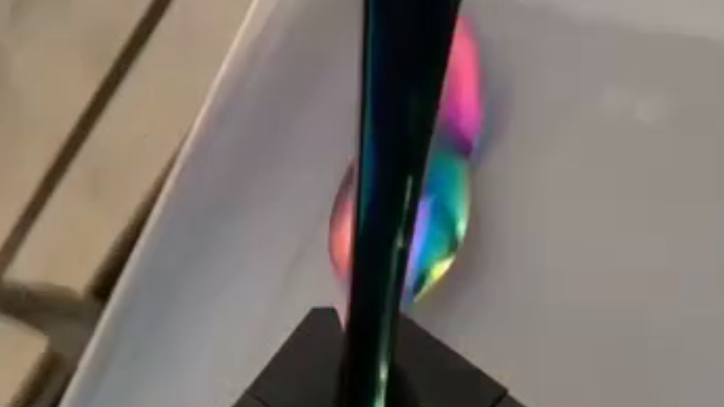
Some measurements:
Input: What is the distance between the camera and pixel x=34, y=80?
A: 1800 mm
B: 3263 mm
C: 993 mm
Output: A
Input: distance from camera to pixel x=248, y=95?
A: 24 mm
B: 207 mm
C: 100 mm
D: 49 mm
Output: B
Input: What's the distance from my viewpoint to pixel x=655, y=1?
A: 191 mm
B: 613 mm
C: 342 mm
Output: A
Input: Need to know the nearer one: pixel x=513, y=26 or pixel x=91, y=7.
A: pixel x=91, y=7
B: pixel x=513, y=26
Output: B
Input: Can you tell how far pixel x=657, y=311 is from the camera?
A: 371 mm
B: 184 mm
C: 91 mm
D: 45 mm
Output: B
Input: Pixel x=7, y=78 is how far from the camera?
A: 2654 mm
B: 1866 mm
Output: B
